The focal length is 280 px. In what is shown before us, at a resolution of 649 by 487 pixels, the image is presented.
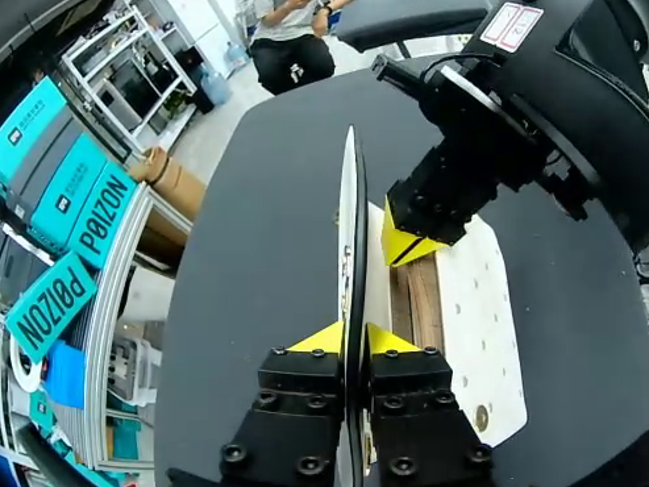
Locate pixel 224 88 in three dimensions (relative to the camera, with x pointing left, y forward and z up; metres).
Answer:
(1.312, 2.959, 1.900)

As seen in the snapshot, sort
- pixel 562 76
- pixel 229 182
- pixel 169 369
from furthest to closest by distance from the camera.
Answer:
pixel 229 182 > pixel 169 369 > pixel 562 76

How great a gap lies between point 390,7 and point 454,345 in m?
1.196

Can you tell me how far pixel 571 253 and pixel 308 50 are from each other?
1.481 m

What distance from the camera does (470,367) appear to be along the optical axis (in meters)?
0.139

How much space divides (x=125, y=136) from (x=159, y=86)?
108.1 centimetres

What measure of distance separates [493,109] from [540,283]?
0.772ft

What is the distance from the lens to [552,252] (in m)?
0.231

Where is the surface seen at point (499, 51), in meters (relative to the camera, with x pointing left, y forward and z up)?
(-0.064, 0.071, 0.072)

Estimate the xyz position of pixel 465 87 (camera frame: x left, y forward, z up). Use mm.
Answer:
(-49, 78, 55)

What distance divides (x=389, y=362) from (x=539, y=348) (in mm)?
228

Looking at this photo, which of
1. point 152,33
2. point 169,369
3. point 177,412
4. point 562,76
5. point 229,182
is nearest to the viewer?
point 562,76

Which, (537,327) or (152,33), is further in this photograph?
(152,33)

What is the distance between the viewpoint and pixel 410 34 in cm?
72.8

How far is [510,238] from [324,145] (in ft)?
1.100

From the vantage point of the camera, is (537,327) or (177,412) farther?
(177,412)

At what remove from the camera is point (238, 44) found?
3.536m

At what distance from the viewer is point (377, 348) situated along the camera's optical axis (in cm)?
9.4

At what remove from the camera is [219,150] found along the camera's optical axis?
238.5 centimetres

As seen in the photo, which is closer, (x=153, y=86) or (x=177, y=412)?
(x=177, y=412)

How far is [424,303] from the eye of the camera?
0.153 metres

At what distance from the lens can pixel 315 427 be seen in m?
0.064

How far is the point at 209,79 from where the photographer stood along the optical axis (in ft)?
9.214
